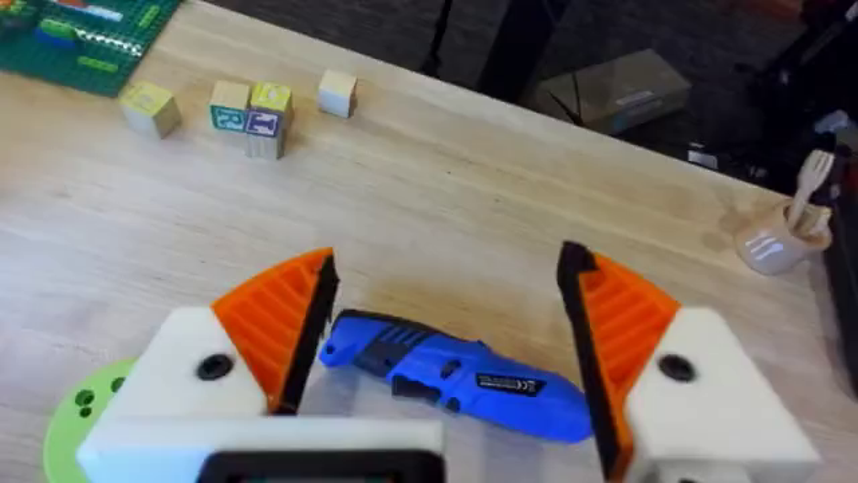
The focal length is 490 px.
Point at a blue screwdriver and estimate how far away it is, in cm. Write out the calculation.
Position in the image: (456, 376)
Opposite edges: (451, 411), (473, 340)
Apparent size = sqrt((473 - 451)^2 + (411 - 340)^2) = 74 px
Real size ≈ 5.0 cm
Depth = focal length * real size / apparent size = 490 * 5.0 / 74 = 33.1 cm
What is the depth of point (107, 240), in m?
0.363
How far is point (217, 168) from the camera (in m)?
0.414
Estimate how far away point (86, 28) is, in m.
0.450
